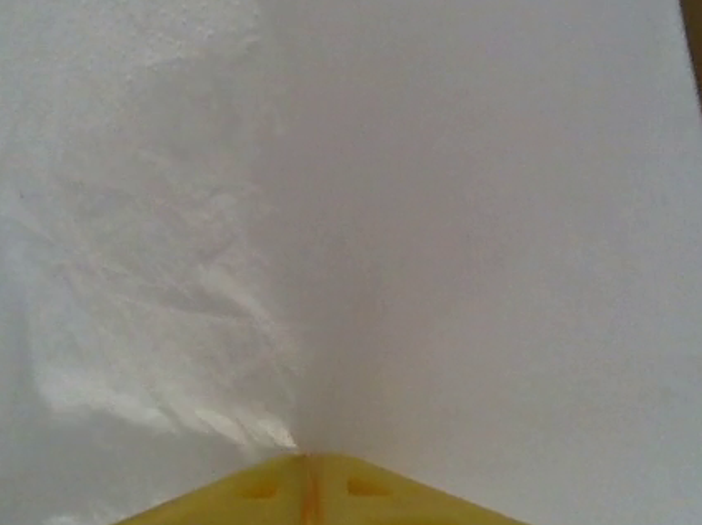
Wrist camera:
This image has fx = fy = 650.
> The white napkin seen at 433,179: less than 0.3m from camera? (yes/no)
yes
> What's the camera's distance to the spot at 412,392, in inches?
It's roughly 5.1in from the lens.
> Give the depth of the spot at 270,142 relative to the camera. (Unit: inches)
About 5.1in from the camera.
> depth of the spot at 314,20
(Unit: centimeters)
12.5cm.
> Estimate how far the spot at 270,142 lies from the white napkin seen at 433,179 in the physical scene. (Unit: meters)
About 0.034m.
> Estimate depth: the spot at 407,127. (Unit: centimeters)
About 12.9cm.
